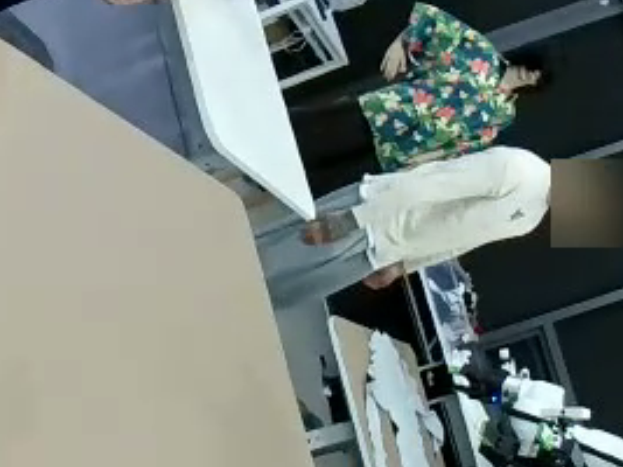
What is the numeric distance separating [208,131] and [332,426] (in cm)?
101.1

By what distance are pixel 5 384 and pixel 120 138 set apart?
0.44 meters

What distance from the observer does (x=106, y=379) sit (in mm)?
762

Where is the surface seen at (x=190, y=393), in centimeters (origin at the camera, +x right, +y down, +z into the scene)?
(-13.6, 17.8, 93.0)

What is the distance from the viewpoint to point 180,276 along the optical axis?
1015 mm

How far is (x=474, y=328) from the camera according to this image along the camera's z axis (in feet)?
14.98

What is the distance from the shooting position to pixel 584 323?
4561mm

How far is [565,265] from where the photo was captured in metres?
4.65

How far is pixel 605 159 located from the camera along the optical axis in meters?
4.62

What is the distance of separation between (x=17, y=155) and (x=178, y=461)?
0.35 meters

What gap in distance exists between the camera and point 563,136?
4.70 m

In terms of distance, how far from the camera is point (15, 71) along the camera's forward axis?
79.1cm

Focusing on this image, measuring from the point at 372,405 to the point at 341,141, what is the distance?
142.5 cm

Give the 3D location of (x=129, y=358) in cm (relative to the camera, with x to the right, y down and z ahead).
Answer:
(-18.1, 12.3, 82.2)

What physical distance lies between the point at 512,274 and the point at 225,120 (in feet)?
11.71

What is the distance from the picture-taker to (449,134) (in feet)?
10.75

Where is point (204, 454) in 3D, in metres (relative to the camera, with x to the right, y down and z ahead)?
(-0.118, 0.244, 0.912)
